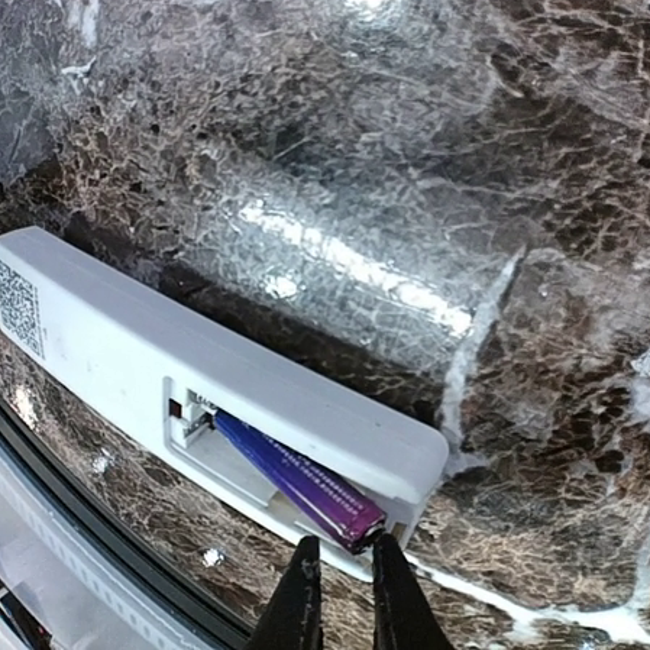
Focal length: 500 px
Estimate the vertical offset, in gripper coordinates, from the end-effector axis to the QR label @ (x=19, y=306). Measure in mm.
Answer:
It's 31 millimeters up in the gripper's frame.
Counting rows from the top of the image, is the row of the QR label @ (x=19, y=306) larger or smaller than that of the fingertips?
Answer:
The row number is smaller for the QR label @ (x=19, y=306).
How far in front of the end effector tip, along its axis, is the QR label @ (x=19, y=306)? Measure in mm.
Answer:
Roughly 54 millimeters ahead of the tips.
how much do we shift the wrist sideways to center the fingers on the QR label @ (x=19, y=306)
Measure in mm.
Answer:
100 millimeters left, more or less.
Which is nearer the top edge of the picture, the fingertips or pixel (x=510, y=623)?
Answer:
The fingertips are nearer the top of the picture than pixel (x=510, y=623).
